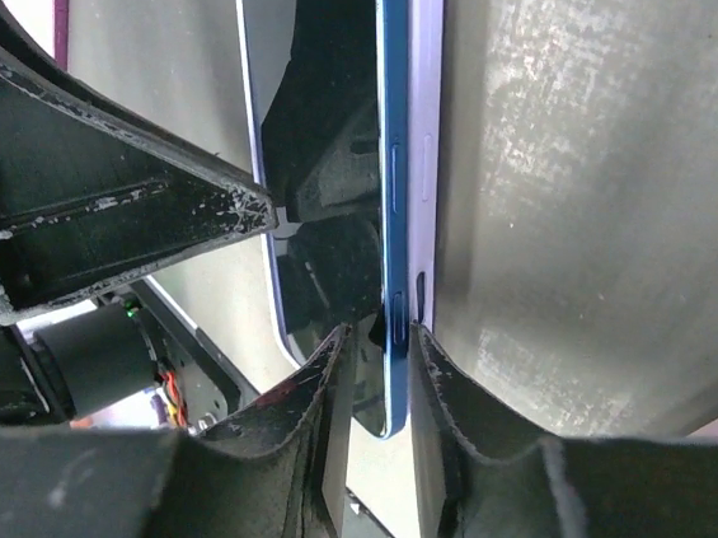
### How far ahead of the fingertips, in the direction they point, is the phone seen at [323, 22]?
5.5 cm

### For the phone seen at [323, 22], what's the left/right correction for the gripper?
Left 1.5 cm

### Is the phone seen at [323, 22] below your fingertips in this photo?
No

